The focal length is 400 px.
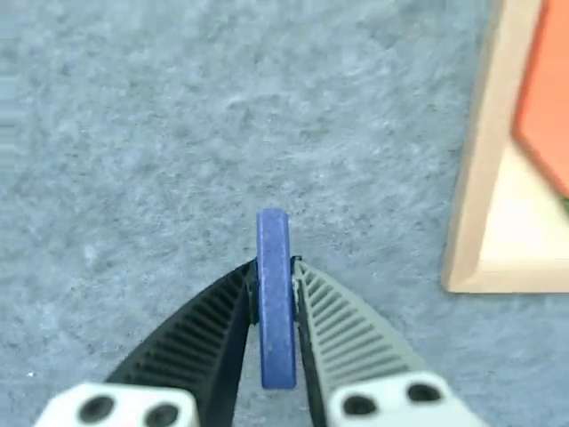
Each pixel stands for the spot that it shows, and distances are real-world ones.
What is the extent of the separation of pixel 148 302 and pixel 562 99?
163 mm

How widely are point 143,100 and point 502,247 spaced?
137mm

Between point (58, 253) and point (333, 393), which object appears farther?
point (58, 253)

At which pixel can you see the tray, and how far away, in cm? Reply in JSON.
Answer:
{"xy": [471, 178], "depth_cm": 13.4}

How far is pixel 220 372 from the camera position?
0.09 metres

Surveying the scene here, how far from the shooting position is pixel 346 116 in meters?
0.13

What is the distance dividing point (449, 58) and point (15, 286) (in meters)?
0.18

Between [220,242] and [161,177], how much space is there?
0.03 m

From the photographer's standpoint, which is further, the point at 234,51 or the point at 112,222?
the point at 112,222

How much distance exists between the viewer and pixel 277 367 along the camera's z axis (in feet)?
0.38

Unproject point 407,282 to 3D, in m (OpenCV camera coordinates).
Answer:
(0.048, 0.027, 0.158)

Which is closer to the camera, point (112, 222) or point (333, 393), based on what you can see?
point (333, 393)

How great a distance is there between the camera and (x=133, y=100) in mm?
134

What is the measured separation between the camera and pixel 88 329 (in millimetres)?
170

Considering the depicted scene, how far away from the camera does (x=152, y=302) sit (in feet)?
0.54

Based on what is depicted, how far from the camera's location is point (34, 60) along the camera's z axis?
13.0 cm

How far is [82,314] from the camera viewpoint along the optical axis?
167mm

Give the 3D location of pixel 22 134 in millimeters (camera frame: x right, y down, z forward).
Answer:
(-90, -27, 139)
